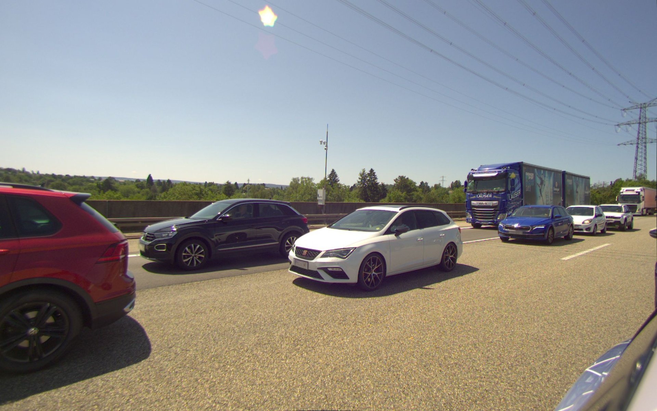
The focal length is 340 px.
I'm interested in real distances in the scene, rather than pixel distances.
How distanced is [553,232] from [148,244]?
1350 centimetres

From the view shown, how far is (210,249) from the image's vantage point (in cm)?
765

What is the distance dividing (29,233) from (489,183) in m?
22.9

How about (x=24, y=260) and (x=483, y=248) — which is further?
(x=483, y=248)

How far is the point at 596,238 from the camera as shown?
1471 cm

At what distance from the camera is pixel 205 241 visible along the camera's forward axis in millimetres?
7739

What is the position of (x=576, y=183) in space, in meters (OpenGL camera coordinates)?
(20.27, 1.44, -27.28)

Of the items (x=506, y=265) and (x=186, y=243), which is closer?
(x=186, y=243)

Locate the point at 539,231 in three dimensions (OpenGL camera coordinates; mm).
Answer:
(7875, -1059, -12405)

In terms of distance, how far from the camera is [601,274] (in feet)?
23.6

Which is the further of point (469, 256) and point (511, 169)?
point (511, 169)

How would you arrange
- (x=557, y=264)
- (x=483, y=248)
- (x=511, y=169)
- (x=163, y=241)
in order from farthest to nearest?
(x=511, y=169), (x=483, y=248), (x=557, y=264), (x=163, y=241)

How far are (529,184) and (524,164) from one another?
1293 mm

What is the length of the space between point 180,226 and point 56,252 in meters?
4.22

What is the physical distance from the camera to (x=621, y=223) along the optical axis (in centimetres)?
1945

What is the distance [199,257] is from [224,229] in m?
0.78

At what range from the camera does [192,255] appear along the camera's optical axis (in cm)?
735

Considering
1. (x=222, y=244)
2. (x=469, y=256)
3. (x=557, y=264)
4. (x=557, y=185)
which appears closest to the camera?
(x=222, y=244)

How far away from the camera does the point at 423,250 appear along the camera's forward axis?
678 centimetres

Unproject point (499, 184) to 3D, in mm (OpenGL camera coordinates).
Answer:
(11002, 1058, -21275)

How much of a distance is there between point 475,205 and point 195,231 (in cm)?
1751

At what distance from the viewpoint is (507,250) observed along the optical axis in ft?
35.1

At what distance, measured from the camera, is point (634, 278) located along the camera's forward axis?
6855 millimetres
